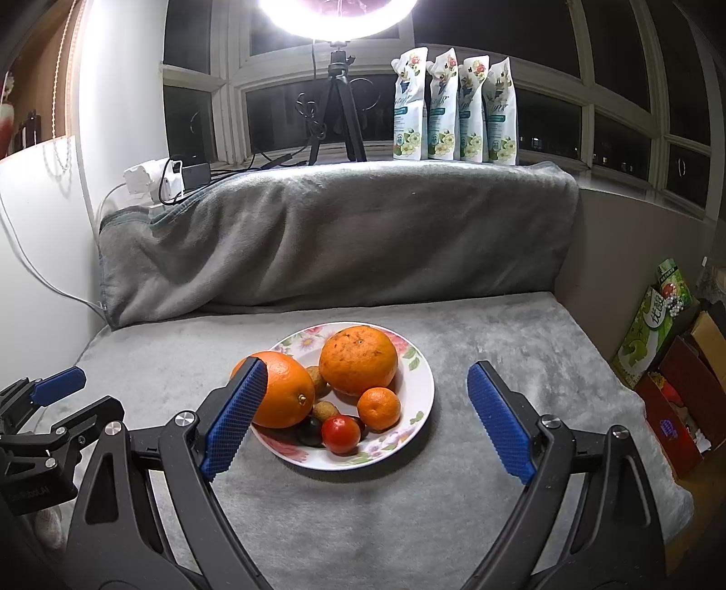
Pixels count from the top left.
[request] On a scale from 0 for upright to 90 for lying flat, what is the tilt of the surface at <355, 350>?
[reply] Approximately 75°.
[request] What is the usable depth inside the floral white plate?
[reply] Approximately 2.7 cm.
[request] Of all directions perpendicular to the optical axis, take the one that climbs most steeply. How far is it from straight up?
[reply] Approximately 32°.
